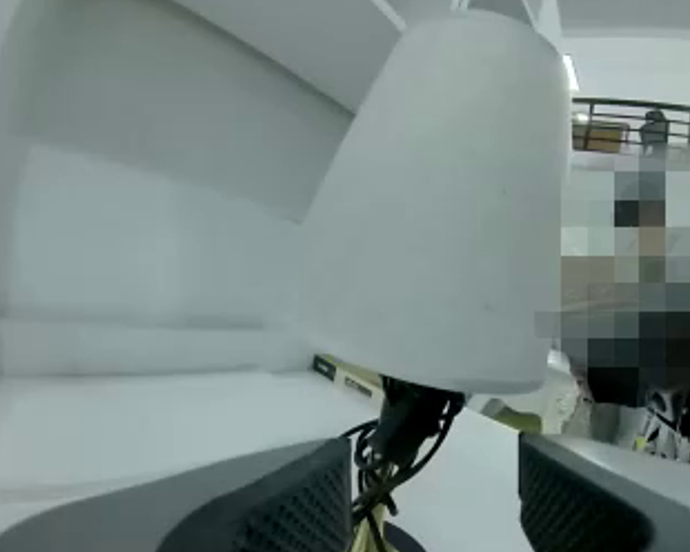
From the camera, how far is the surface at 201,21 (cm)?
Roughly 42.4 centimetres from the viewpoint.
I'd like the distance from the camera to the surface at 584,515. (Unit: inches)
2.0 inches.
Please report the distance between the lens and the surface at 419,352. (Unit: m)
It's roughly 0.111 metres from the lens.
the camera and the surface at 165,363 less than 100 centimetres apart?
Yep
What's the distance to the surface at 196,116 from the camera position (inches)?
Close to 18.3 inches.
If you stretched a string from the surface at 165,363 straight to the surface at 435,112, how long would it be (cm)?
I get 49.2 centimetres.
